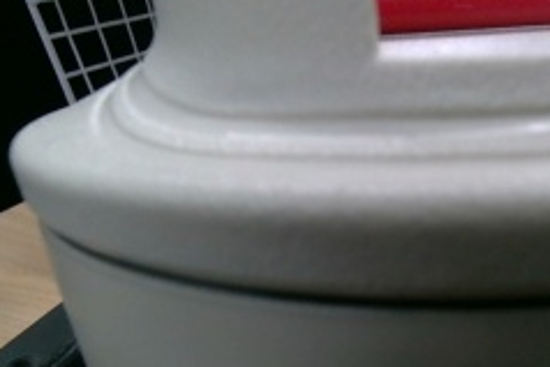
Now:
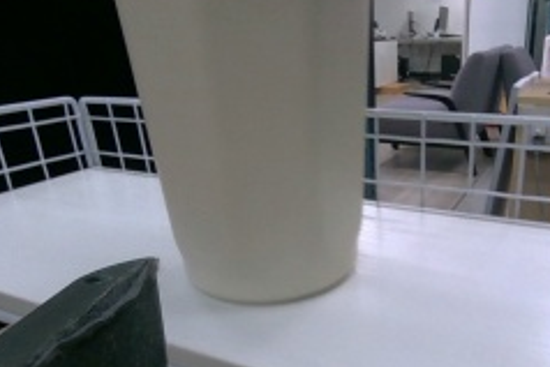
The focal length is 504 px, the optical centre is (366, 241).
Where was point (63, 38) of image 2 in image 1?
out of view
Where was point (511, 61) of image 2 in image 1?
out of view
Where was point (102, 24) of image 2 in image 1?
out of view
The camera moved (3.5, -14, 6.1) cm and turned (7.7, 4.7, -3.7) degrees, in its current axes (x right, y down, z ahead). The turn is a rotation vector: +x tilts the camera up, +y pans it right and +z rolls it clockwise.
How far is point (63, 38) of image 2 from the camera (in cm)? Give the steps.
Match in image 1: out of view, so can't triangulate
Estimated depth ≈ 110.9 cm
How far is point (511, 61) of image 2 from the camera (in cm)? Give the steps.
Match in image 1: out of view, so can't triangulate
Estimated depth ≈ 193.4 cm
